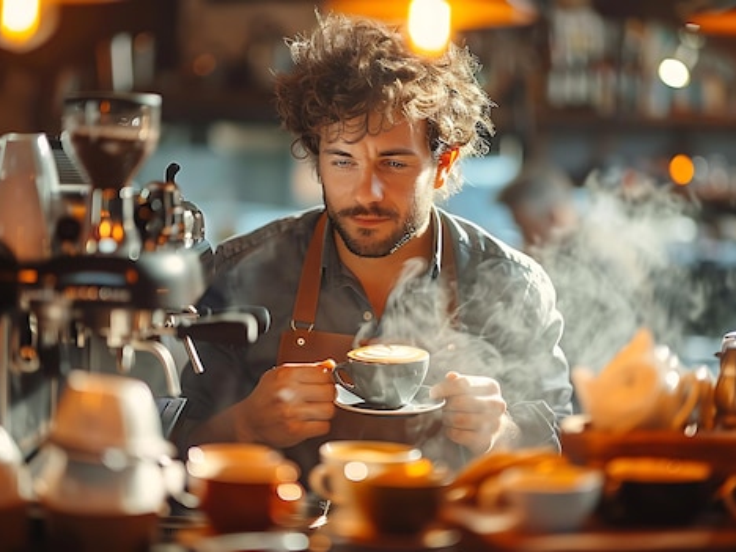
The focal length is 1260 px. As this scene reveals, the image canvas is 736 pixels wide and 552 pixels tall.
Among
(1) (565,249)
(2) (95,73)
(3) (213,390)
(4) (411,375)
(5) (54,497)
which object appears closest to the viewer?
(5) (54,497)

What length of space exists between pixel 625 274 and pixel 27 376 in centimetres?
278

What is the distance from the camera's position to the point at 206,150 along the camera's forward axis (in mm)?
6417

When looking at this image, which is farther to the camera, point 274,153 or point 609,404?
point 274,153

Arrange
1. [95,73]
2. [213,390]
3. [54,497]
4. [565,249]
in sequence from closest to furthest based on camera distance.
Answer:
[54,497] → [213,390] → [565,249] → [95,73]

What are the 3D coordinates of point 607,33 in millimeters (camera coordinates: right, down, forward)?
(1254, -1267, 6600)

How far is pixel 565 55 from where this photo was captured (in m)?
6.53

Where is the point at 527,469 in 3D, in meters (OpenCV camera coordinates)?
(0.24, 0.29, 1.87)

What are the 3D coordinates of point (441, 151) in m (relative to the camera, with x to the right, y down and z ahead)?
(0.18, -0.30, 3.08)

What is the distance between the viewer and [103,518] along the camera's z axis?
1.70 meters

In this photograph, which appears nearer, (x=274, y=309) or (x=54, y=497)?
(x=54, y=497)

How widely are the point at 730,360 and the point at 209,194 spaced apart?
4547mm

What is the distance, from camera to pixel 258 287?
3013 millimetres

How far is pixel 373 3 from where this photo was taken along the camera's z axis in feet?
10.8

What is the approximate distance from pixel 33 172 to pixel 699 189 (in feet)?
16.8

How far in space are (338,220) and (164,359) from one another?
0.97m

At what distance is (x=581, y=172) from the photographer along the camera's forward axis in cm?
672

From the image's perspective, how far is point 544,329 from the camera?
292 cm

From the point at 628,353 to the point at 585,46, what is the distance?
4904mm

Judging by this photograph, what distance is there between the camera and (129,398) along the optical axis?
67.8 inches

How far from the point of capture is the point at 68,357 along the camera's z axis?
2.11m

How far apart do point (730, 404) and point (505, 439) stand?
0.52 metres

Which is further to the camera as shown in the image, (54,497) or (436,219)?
(436,219)
